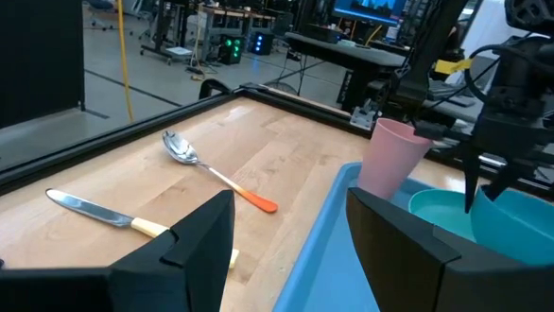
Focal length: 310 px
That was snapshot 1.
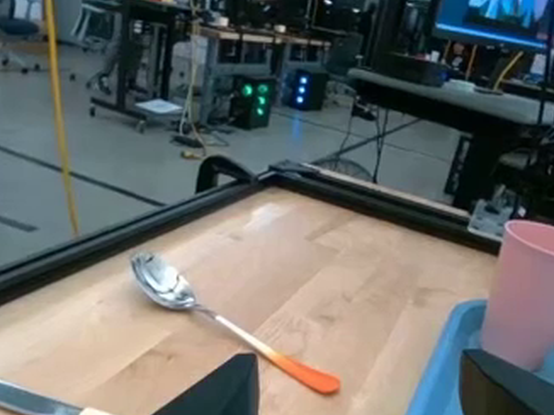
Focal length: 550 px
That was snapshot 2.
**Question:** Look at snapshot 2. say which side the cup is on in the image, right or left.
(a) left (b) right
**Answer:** (b) right

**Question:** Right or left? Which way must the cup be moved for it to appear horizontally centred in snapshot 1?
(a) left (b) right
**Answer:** (a) left

